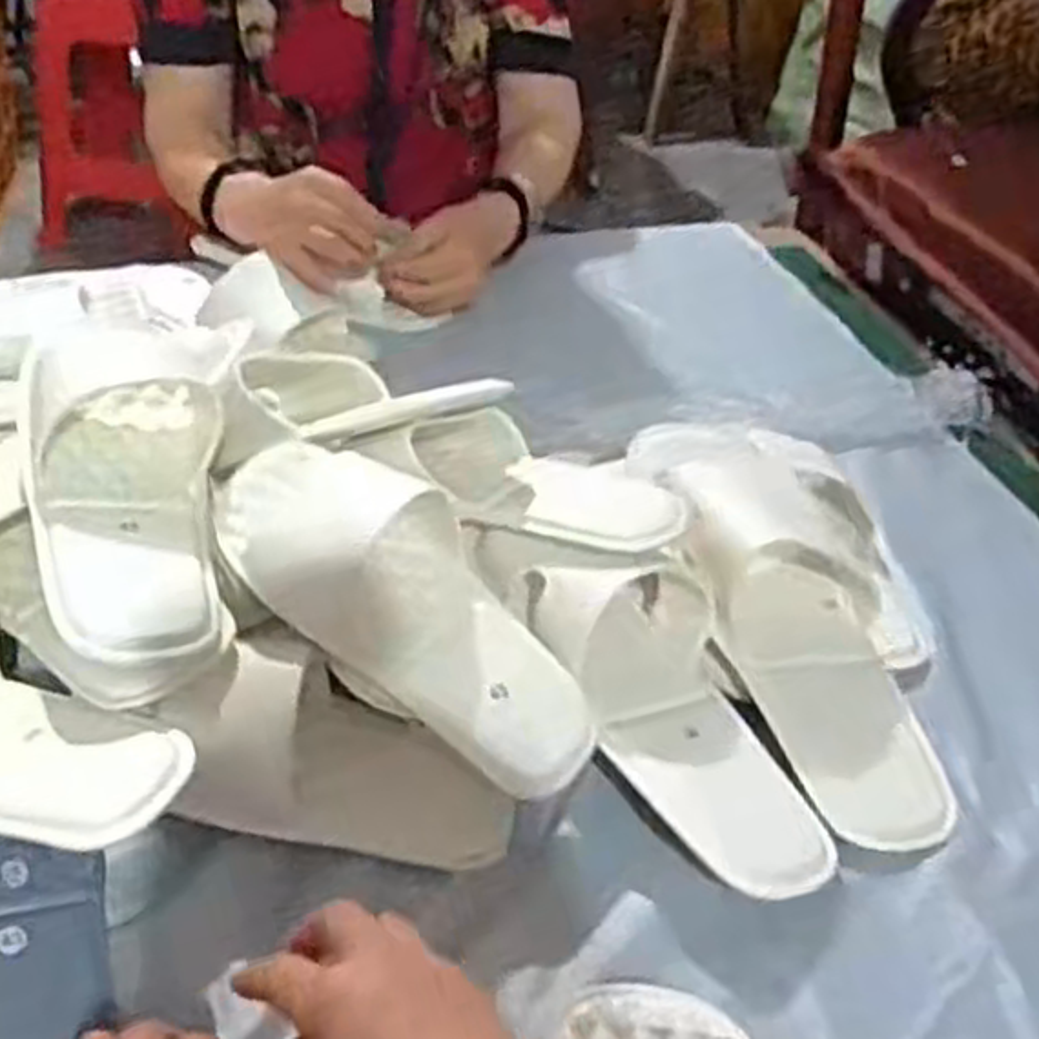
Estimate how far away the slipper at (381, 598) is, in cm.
64.4
